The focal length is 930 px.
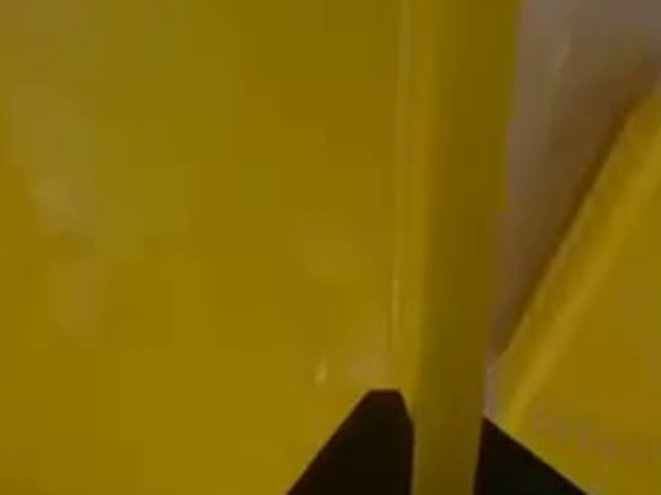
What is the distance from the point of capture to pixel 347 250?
20.8 centimetres

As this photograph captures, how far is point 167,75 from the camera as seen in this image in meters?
0.197

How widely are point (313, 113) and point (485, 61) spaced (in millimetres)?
133

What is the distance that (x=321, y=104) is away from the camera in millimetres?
195

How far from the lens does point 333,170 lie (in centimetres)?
20.1

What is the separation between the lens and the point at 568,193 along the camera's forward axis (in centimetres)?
25.8

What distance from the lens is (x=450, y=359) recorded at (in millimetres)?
72

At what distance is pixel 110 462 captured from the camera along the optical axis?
0.227 m

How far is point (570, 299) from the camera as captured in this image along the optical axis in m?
0.238

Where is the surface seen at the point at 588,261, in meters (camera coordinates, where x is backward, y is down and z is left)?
(-0.237, 0.004, -0.066)

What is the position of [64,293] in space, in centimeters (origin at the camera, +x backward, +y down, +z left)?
(-22.0, 1.1, 6.3)

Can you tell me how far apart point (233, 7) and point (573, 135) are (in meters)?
0.108

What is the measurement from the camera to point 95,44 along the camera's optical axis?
0.644 ft

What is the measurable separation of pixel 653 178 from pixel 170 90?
0.122m

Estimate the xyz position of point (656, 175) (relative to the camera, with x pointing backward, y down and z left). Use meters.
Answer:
(-0.234, -0.018, -0.082)

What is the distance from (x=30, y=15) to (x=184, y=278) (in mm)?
66

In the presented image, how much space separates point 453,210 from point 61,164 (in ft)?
0.516

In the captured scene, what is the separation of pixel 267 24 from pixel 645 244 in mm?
131
